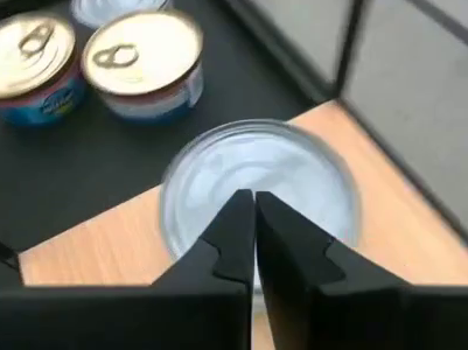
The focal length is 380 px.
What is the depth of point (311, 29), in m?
1.380
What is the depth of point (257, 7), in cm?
32.3
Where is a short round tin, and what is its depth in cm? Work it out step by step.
Position in the image: (257, 155)
Endpoints: (161, 192), (352, 178)
Apparent span = sqrt((352 - 161)^2 + (192 - 178)^2) = 192 px
Real span ≈ 8.5 cm
Depth = focal length * real span / apparent span = 380 * 8.5 / 192 = 16.8 cm
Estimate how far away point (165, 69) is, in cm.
25.9
